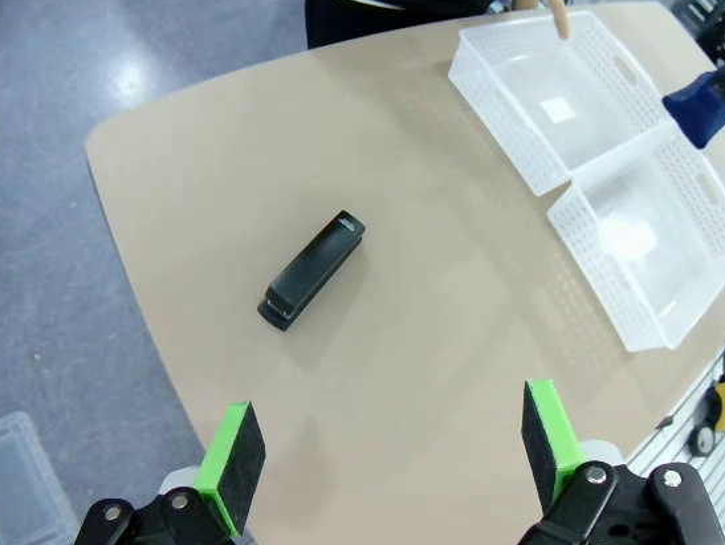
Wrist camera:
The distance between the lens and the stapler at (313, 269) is 15 inches.
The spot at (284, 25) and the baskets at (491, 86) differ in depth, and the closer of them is the baskets at (491, 86).
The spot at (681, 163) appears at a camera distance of 23 inches.
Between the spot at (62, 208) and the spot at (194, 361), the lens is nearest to the spot at (194, 361).
